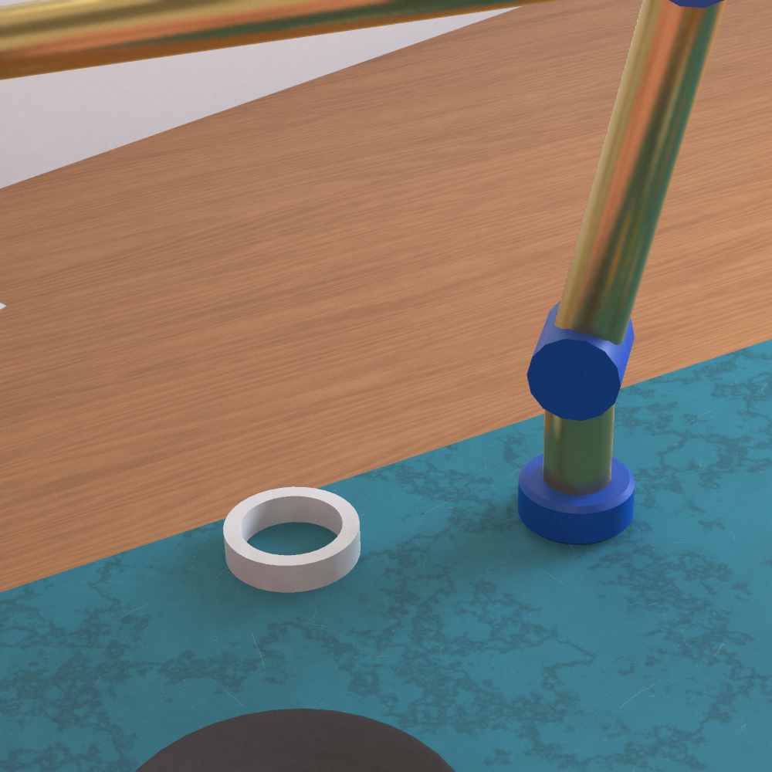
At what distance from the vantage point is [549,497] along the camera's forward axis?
1273 millimetres

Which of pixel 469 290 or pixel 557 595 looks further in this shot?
pixel 469 290

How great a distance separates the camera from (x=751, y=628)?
3.906 ft

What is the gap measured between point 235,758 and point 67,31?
0.511 m

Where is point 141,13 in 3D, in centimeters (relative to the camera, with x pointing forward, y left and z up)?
(117.2, 16.7, 25.5)

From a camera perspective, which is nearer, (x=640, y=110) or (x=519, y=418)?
(x=640, y=110)

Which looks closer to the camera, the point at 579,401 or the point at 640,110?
the point at 640,110

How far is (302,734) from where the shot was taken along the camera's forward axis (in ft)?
3.560

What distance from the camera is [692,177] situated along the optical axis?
131.98 inches

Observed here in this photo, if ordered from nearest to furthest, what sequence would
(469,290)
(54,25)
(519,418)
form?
1. (54,25)
2. (519,418)
3. (469,290)

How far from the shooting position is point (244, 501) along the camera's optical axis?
1.297 metres

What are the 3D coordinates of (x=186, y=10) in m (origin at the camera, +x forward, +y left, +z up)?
(1.161, 0.135, 0.254)

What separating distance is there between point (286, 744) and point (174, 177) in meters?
2.444

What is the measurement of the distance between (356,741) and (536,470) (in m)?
0.308

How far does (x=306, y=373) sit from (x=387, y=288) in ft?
1.040

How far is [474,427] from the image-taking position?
2.577 metres

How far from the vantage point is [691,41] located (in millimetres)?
1084

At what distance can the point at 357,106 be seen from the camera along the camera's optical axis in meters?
3.721

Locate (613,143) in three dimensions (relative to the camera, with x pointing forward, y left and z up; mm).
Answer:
(1136, -151, 160)

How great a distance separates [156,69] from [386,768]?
268.4 cm

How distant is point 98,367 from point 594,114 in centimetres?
138.5

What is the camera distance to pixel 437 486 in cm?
135.1

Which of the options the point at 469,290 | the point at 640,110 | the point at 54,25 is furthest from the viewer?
the point at 469,290
